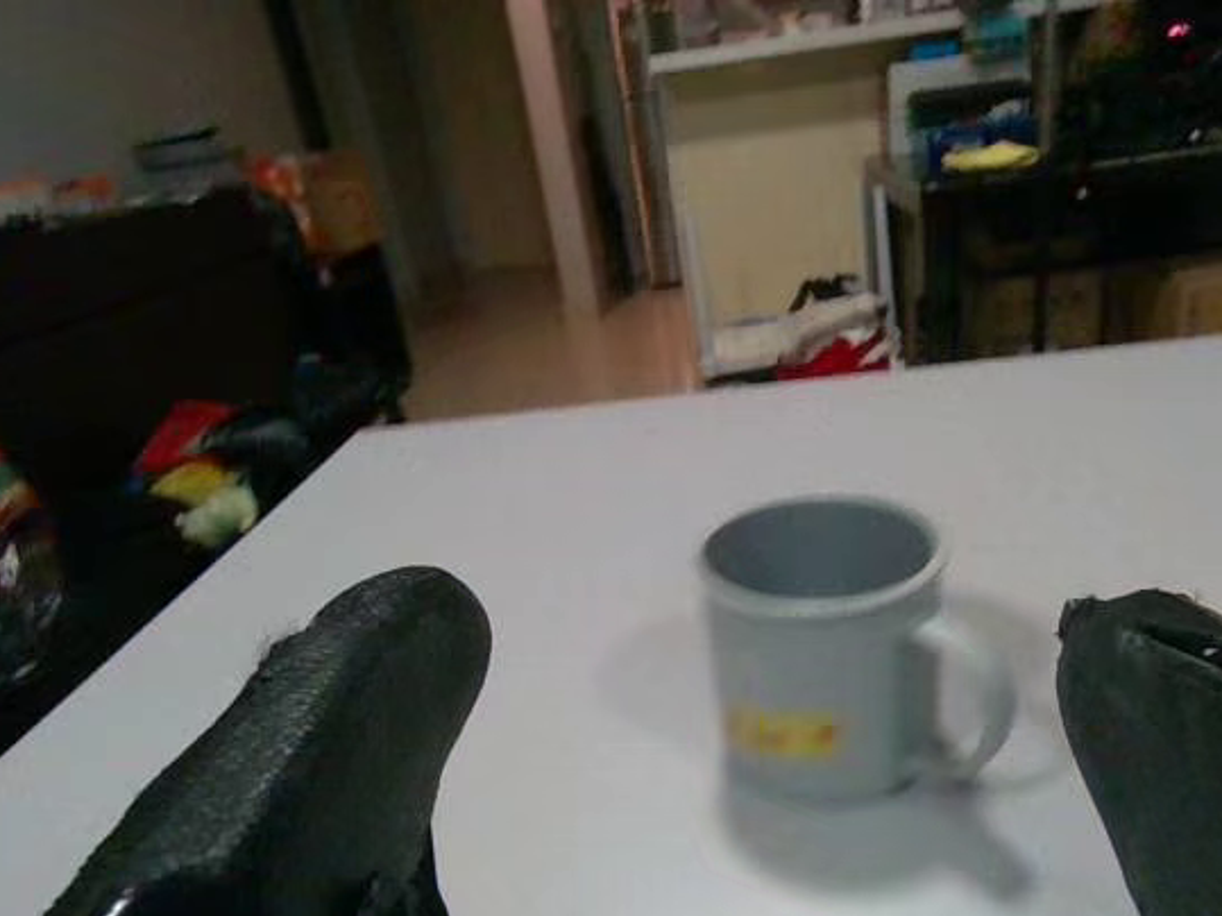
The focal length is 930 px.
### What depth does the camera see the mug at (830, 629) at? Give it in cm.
27.4

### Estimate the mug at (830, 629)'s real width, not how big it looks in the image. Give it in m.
0.079

